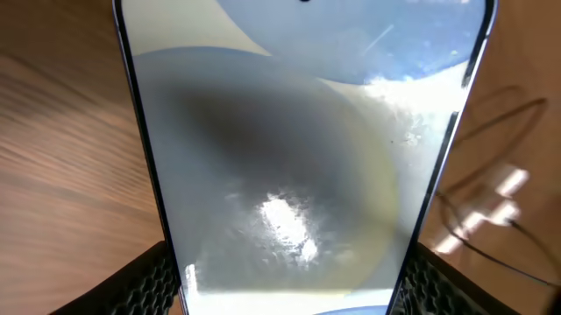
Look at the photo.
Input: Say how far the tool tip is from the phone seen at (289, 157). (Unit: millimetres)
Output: around 42 mm
